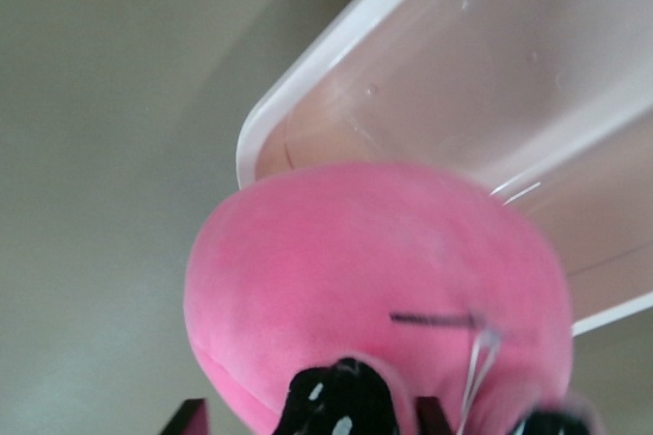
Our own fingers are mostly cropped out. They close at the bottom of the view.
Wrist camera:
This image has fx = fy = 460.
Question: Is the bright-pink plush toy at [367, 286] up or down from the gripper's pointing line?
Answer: Up.

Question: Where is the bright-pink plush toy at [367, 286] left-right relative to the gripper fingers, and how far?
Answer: 0.020 meters to the right.

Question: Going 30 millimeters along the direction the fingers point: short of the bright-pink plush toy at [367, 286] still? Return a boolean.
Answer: False

